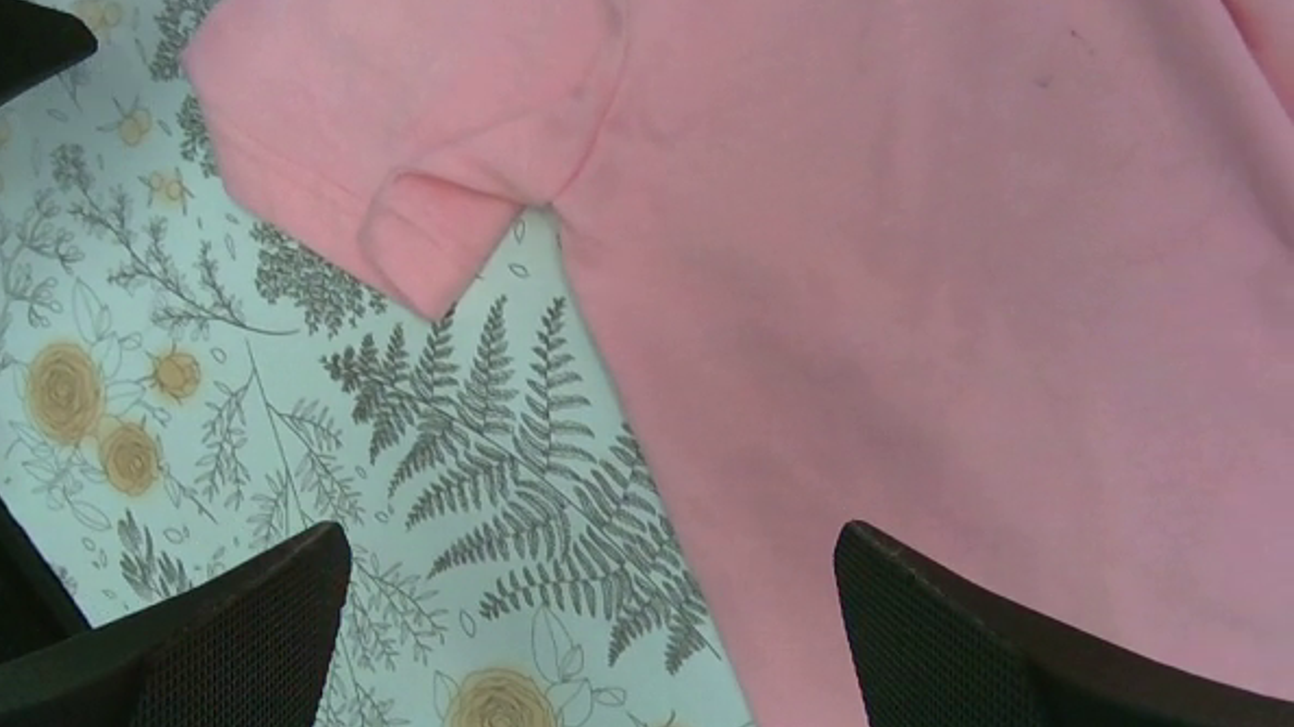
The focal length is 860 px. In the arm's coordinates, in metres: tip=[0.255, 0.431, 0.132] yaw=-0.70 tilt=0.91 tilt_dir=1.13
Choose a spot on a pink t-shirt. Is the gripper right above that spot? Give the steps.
Pink t-shirt: at (918, 183)
Spot straight below the gripper: (712, 495)
Offset right in the picture ≈ 0.058 m
Offset up in the picture ≈ 0.087 m
Picture right, in the arm's axes = (cos(yaw), sin(yaw)) = (cos(-0.70), sin(-0.70)) = (0.765, -0.644)
Picture up, in the arm's axes = (-sin(yaw), cos(yaw)) = (0.644, 0.765)
Move = offset right × picture right + offset up × picture up = 0.058 × (0.765, -0.644) + 0.087 × (0.644, 0.765) = (0.100, 0.029) m
Goal = tip + move = (0.255, 0.431) + (0.100, 0.029) = (0.355, 0.460) m
Length of the move = √(0.100² + 0.029²) = 0.104 m
Lined up (within 0.02 m)? 0.104 ≥ 0.02, so no
